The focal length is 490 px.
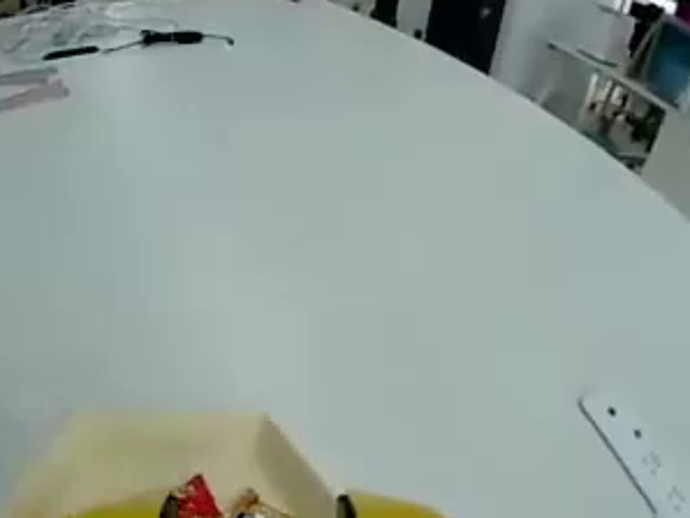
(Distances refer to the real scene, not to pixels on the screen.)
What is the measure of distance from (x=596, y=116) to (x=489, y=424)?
140.49 inches

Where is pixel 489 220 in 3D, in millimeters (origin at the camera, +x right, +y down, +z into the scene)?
(177, -47, 573)

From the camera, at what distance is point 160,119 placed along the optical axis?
63.2 cm

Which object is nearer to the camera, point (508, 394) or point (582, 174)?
point (508, 394)

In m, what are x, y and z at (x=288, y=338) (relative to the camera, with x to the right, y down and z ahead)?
(-0.043, 0.062, 0.372)

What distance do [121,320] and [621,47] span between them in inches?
104.60

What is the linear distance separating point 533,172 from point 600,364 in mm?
386

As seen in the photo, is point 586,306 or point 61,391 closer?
point 61,391

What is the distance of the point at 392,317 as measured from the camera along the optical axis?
41.3 centimetres

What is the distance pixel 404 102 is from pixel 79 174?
56.8 centimetres

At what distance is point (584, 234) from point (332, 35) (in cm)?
86.2

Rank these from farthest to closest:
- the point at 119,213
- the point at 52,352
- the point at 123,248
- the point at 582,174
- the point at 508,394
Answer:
the point at 582,174
the point at 119,213
the point at 123,248
the point at 508,394
the point at 52,352

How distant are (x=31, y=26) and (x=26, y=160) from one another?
0.73m

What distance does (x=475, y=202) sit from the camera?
0.60 meters

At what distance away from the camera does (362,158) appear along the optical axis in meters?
0.63

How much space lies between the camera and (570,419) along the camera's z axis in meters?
0.36

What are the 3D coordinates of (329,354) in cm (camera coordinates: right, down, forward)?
(-1.1, 7.3, 36.8)

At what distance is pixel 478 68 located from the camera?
2545 millimetres

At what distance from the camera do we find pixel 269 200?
51.6 centimetres

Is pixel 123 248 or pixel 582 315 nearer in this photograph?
pixel 123 248

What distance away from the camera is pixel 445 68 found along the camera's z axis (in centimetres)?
110.9

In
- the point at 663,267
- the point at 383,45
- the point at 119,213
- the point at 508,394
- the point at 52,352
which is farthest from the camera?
the point at 383,45

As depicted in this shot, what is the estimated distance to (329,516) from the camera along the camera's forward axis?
9.58 inches
